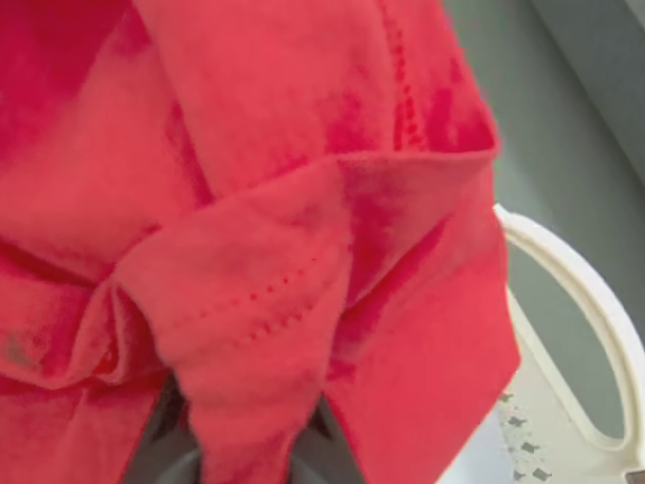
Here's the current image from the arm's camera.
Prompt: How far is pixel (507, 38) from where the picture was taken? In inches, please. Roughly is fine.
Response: 20

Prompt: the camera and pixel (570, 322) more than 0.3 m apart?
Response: Yes

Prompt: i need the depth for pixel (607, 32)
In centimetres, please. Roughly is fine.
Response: 40

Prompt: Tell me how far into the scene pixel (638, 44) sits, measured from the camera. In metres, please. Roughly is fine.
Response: 0.38

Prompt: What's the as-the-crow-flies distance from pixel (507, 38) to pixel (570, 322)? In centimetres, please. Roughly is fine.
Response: 24

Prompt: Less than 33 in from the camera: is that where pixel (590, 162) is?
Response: Yes

